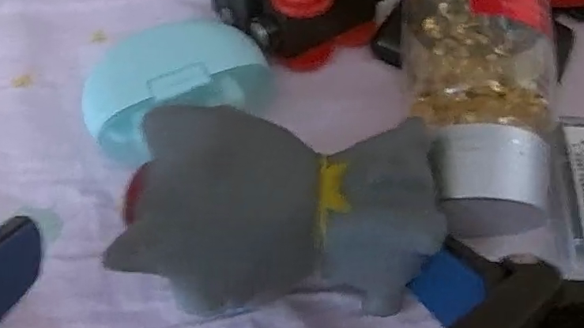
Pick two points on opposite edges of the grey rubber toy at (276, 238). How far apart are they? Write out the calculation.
Actual size ~ 4.2 cm
Edges: (272, 302), (284, 127)
Size in the image = sqrt((284 - 272)**2 + (302 - 127)**2) = 175 px
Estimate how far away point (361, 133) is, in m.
0.18
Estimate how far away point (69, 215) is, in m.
0.17
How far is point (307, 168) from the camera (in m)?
0.13
